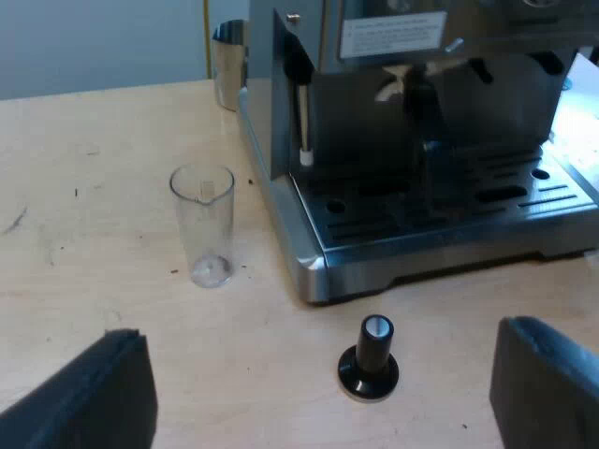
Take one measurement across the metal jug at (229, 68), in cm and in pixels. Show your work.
Real span: about 10.6 cm
Endpoints: (229, 21), (229, 109)
Span in pixels = 109 - 21 = 88 px
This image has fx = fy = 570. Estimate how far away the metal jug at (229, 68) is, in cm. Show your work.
Distance from the camera = focal length * real span / span in pixels = 570 * 10.6 / 88 = 68.7 cm
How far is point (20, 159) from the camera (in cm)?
63.9
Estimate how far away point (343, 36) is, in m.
0.353
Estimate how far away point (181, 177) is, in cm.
46.9
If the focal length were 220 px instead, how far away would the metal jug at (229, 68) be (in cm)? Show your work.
Distance from the camera = focal length * real span / span in pixels = 220 * 10.6 / 88 = 26.5 cm
